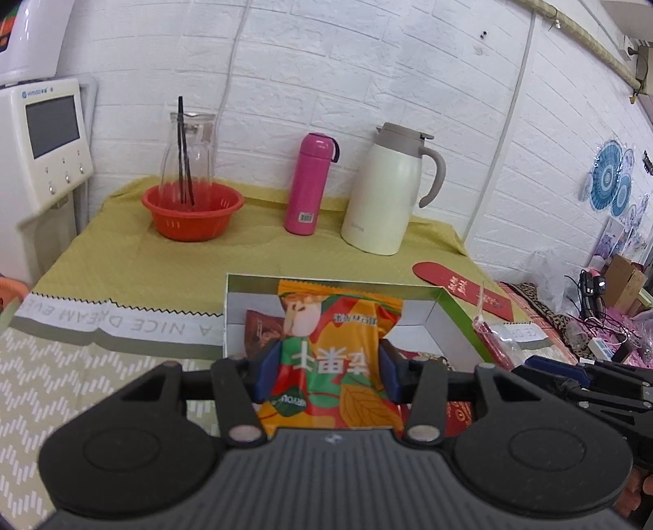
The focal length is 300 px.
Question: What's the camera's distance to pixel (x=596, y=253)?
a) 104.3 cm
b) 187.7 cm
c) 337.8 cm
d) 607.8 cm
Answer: a

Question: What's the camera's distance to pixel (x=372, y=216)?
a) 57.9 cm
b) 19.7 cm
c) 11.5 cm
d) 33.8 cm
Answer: a

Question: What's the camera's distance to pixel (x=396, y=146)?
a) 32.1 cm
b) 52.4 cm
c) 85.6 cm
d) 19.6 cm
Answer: b

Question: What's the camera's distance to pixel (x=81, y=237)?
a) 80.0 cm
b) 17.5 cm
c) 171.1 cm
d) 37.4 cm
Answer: d

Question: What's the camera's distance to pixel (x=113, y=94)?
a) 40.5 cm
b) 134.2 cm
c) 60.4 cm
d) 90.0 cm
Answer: a

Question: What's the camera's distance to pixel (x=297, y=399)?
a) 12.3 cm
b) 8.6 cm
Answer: a

